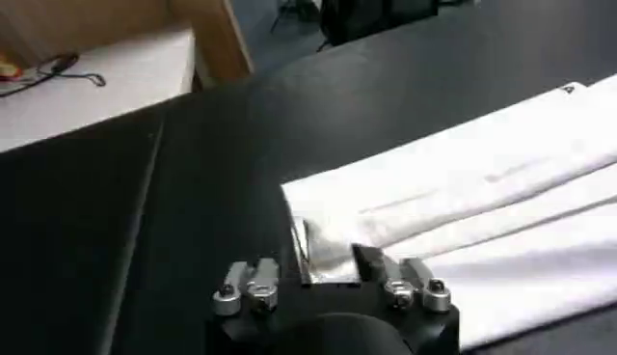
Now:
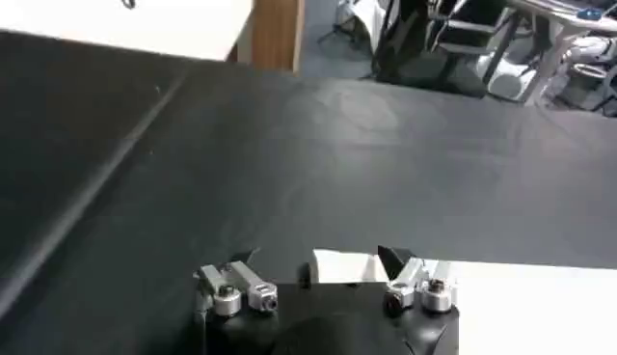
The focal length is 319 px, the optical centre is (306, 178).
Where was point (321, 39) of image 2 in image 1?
[273, 27]
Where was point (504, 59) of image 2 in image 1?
out of view
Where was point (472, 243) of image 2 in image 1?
[396, 139]
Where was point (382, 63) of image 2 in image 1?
[329, 26]
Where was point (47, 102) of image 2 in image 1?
[84, 178]
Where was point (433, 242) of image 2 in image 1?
[368, 150]
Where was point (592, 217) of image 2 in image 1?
[485, 82]
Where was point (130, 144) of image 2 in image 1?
[149, 178]
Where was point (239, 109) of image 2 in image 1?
[211, 123]
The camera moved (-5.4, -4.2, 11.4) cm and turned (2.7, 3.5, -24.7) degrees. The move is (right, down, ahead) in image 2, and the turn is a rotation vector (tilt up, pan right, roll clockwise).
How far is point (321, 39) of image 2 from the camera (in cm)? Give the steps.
Match in image 1: (273, 27)
Lens distortion: small
Corrected for the turn = (273, 27) rotated by (-2.7, -3.5, 24.7) degrees = (317, 40)
Parallax in x = 317 − 321 = -4 px, too small to triangulate
Depth ≈ 329.6 cm
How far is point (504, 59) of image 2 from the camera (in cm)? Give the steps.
Match in image 1: out of view, so can't triangulate
Depth ≈ 274.4 cm
